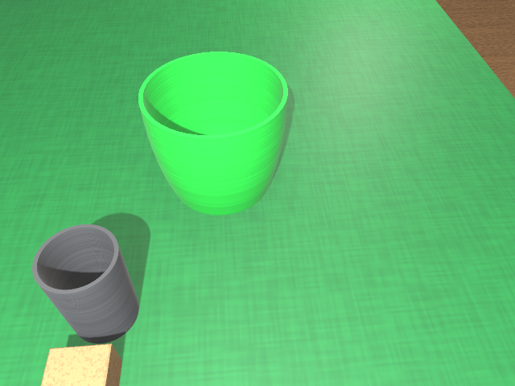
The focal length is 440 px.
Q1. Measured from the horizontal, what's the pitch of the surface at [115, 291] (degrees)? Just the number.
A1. 89

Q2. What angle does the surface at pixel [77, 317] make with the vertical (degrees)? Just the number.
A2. 2

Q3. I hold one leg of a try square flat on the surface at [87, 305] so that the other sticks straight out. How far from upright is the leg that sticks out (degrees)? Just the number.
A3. 89

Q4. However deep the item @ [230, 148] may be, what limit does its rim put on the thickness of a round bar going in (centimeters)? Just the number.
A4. 10

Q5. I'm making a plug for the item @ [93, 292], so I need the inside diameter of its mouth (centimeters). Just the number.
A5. 4

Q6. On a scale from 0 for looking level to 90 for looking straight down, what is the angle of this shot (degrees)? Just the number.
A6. 47

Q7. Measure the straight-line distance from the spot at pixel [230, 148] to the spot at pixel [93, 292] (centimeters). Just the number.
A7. 12

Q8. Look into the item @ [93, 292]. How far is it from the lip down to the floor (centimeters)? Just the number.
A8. 6

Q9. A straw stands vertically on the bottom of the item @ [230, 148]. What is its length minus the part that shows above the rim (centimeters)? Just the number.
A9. 8

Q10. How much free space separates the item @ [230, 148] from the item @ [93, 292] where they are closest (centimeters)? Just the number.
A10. 7

